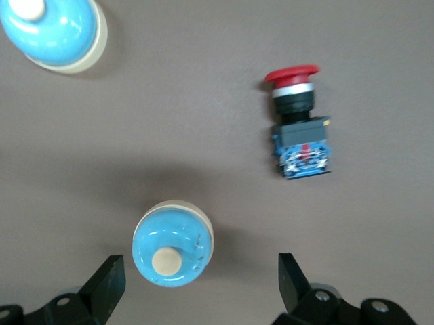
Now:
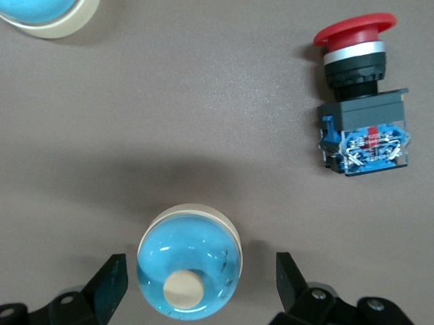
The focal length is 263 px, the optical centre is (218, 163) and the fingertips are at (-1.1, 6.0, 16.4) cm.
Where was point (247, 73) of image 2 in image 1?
[217, 101]
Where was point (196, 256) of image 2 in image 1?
[176, 238]
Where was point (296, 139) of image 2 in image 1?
[255, 150]
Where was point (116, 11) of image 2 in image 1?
[118, 54]
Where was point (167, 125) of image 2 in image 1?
[156, 140]
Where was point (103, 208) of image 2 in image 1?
[106, 203]
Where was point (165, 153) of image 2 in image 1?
[154, 161]
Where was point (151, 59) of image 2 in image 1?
[144, 90]
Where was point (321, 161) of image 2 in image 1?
[273, 168]
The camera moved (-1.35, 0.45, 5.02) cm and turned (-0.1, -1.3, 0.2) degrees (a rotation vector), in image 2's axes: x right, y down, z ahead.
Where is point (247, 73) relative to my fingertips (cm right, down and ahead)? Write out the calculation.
Same point in image 1: (217, 101)
Lens distortion: small
Without the rotation = (217, 101) rotated by (0.1, 1.3, -0.2) degrees = (223, 100)
Parallax in y = 100 - 73 = 27 px
Pixels from centre = 100 - 163 = -63 px
Depth = (focal length × move down - pixels from centre × move ahead) / parallax = (263 × 0.45 - (-63) × 5.02) / 27 = (118.35 - (-316.26)) / 27 = 434.61 / 27 = 16.1 cm
Right of the camera = (x - centre x) × depth / focal length = (247 - 218) × 16.1 / 263 = 1.8 cm
Down from the camera = (y - centre y) × depth / focal length = (73 - 163) × 16.1 / 263 = -5.5 cm
Offset = (right, down, depth) - fingertips = (1.8, -5.5, 16.1) - (-1.1, 6.0, 16.4) = (2.9, -11.5, -0.3) cm
Between the fingers? no
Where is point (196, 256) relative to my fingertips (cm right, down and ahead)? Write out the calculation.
Same point in image 1: (176, 238)
Lens distortion: small
Without the rotation = (176, 238) rotated by (0.1, 1.3, -0.2) degrees = (182, 237)
Parallax in y = 237 - 256 = -19 px
Pixels from centre = 237 - 163 = 74 px
Depth = (focal length × move down - pixels from centre × move ahead) / parallax = (263 × 0.45 - 74 × 5.02) / (-19) = (118.35 - 371.48) / (-19) = -253.13 / (-19) = 13.3 cm
Right of the camera = (x - centre x) × depth / focal length = (196 - 218) × 13.3 / 263 = -1.1 cm
Down from the camera = (y - centre y) × depth / focal length = (256 - 163) × 13.3 / 263 = 4.7 cm
Offset = (right, down, depth) - fingertips = (-1.1, 4.7, 13.3) - (-1.1, 6.0, 16.4) = (0.0, -1.3, -3.1) cm
Between the fingers? maybe
